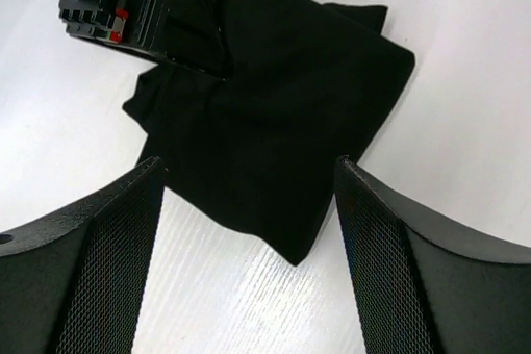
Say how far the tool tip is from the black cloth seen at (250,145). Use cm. The separation between the fingertips and the black cloth measures 16.5 cm.
